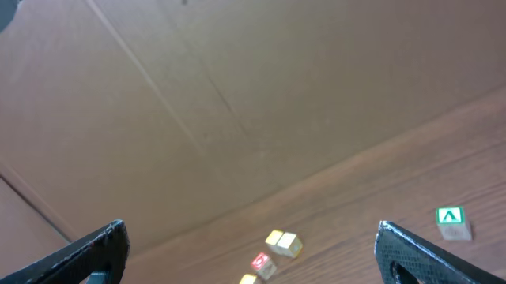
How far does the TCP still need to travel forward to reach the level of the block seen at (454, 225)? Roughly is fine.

19 centimeters

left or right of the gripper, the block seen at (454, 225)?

right

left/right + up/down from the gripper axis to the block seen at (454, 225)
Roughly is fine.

right 26 centimeters, down 17 centimeters

